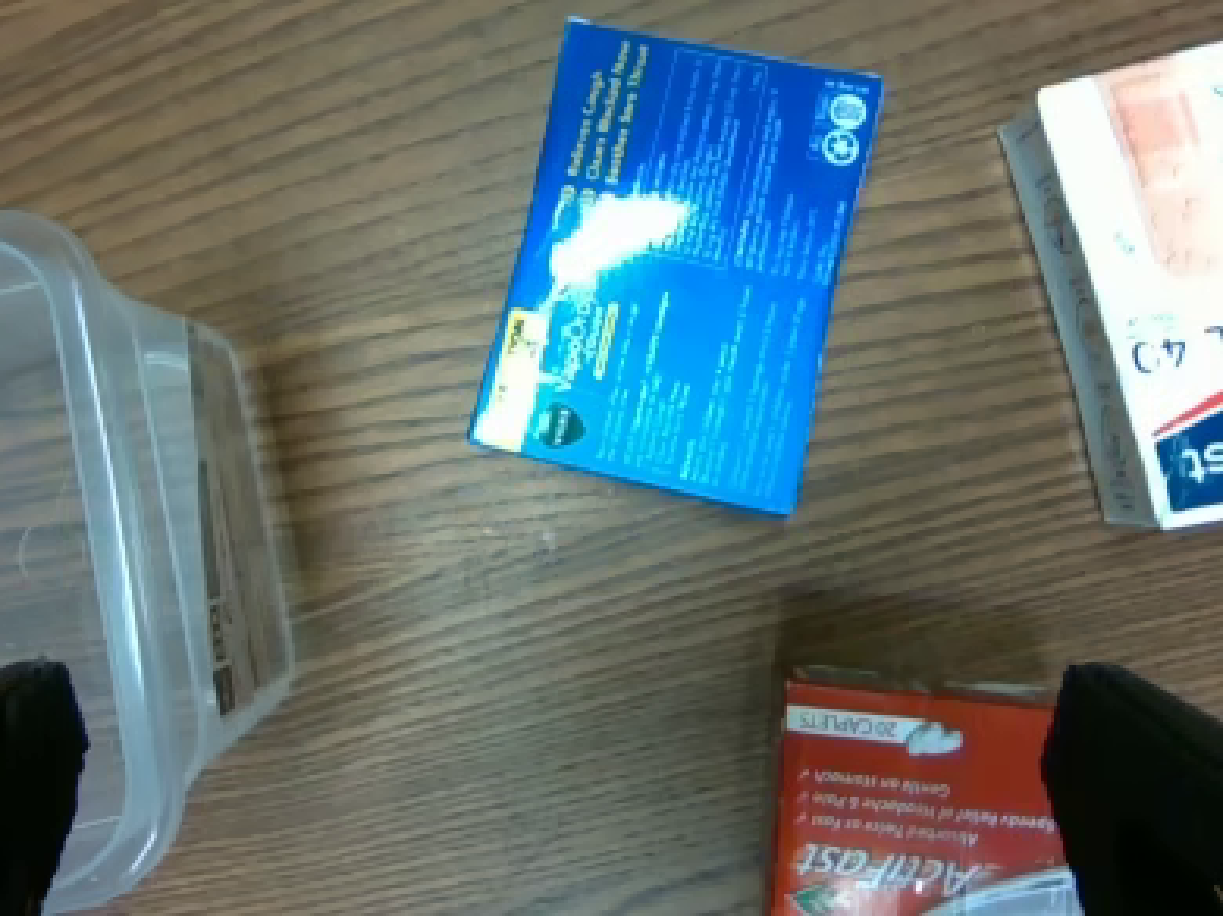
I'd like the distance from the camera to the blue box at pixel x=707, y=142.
It's roughly 25.4 centimeters from the lens.
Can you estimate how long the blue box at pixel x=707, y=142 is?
around 11.1 centimeters
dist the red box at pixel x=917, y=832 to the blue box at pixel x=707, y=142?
Straight line: 16.9 centimeters.
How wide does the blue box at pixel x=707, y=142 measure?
I'd put it at 7.5 centimeters.
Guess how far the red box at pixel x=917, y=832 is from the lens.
The depth is 23.0 centimeters.
